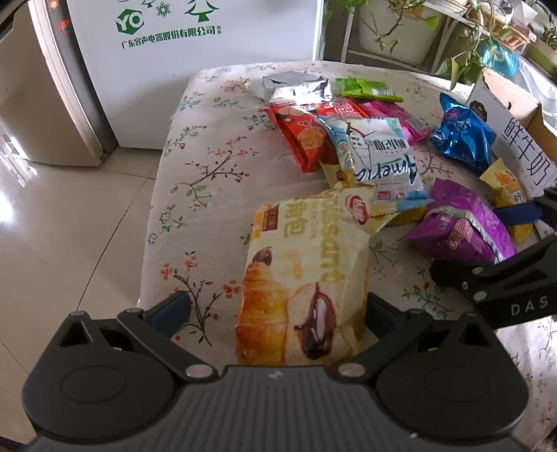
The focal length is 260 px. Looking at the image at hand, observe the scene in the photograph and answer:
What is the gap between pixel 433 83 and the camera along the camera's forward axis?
0.364 metres

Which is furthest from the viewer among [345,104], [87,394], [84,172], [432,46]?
[84,172]

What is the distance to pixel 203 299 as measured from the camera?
5.90 inches

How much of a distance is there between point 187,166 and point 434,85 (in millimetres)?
463

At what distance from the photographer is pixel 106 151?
624 mm

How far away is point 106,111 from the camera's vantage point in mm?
510

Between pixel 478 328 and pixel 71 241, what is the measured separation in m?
0.725

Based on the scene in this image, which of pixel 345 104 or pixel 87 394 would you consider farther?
pixel 345 104

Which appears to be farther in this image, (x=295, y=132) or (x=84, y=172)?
(x=84, y=172)

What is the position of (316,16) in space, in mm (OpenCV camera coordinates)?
(62, -324, 283)

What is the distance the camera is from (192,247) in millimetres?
169

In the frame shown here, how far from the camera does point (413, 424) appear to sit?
0.122ft

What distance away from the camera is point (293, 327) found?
10.0cm

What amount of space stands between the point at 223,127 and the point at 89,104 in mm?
553

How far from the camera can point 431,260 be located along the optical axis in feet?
0.527

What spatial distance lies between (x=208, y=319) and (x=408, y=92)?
0.399 m

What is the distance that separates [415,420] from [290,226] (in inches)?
3.96

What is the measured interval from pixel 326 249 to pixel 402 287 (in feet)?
0.262

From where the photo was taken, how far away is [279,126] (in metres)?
0.201

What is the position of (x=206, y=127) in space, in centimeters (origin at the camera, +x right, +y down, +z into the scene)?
(-7.0, -10.7, 24.1)

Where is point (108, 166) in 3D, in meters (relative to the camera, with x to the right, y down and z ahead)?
(-0.485, -0.194, 0.622)

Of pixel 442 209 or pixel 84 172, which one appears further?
pixel 84 172

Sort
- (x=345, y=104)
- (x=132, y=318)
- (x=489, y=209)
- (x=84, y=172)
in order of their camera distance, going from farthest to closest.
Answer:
(x=84, y=172) → (x=345, y=104) → (x=489, y=209) → (x=132, y=318)
